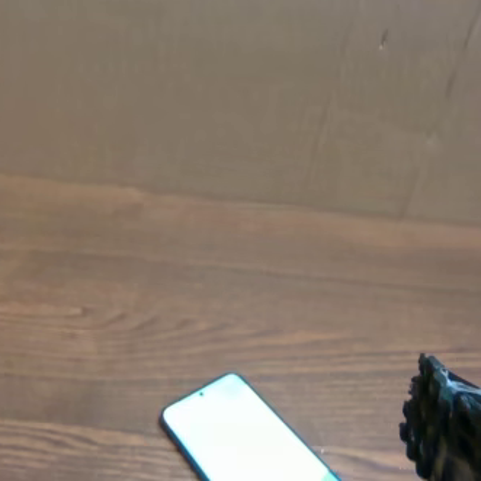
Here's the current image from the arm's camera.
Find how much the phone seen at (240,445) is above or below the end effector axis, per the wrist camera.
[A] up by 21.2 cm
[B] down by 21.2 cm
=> B
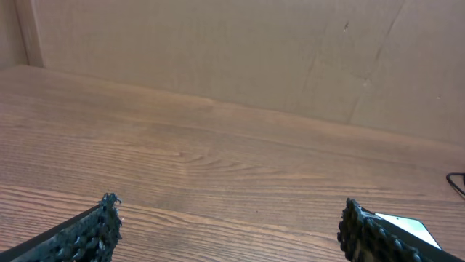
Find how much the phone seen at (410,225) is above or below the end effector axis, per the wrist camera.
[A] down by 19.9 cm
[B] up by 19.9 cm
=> A
